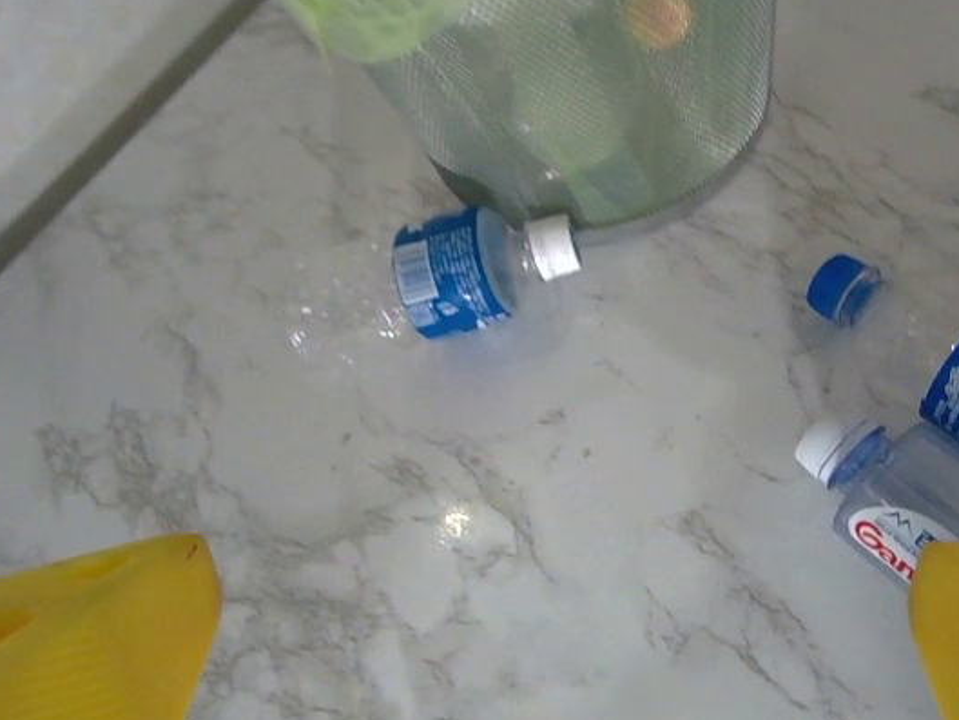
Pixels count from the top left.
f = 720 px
Operator: Sharing only one half of the picture, right or left, which half would mostly leave out the loose blue cap @ x=845, y=283?
Robot: Left
Operator: Measured horizontally, which is nearer the right border of the photo: the blue-label bottle @ x=455, y=272 or the loose blue cap @ x=845, y=283?
Robot: The loose blue cap
Operator: From the camera's view, which way should the gripper move to get away from the red-lettered bottle @ x=881, y=541: right or left?
Robot: Left
Operator: If I nudge the red-lettered bottle @ x=881, y=541 closer to the blue-label bottle @ x=455, y=272, which way does it travel in the photo, left or right?
Robot: Left
